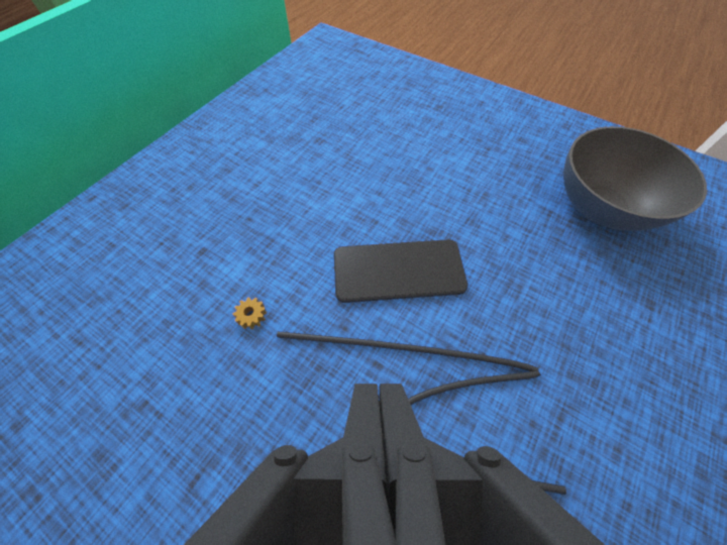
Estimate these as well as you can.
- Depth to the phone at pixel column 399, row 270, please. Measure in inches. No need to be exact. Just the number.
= 15
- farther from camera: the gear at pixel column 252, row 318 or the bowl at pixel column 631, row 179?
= bowl
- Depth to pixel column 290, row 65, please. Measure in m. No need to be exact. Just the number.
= 0.60
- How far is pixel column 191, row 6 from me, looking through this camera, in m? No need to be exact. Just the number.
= 0.55
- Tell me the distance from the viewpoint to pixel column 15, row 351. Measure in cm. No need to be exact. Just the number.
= 35
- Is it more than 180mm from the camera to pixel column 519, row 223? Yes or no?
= yes
